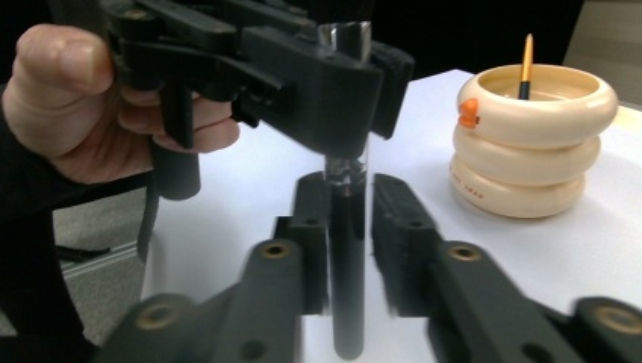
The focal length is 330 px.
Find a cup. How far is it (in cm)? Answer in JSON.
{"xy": [524, 139], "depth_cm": 22.2}
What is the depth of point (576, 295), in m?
0.206
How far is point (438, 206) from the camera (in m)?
0.291
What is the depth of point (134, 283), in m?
1.225
